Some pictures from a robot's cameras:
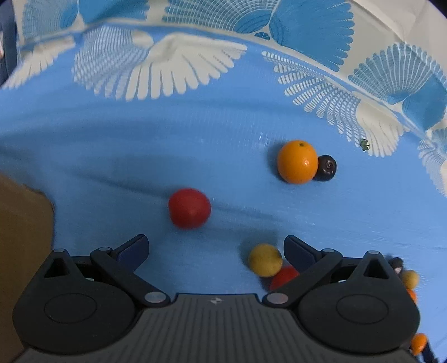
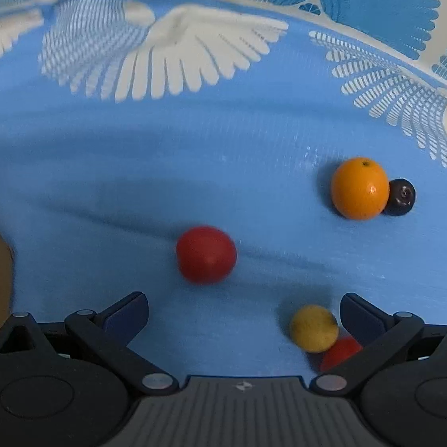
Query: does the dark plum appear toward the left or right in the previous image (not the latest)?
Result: right
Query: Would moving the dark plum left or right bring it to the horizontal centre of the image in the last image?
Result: left
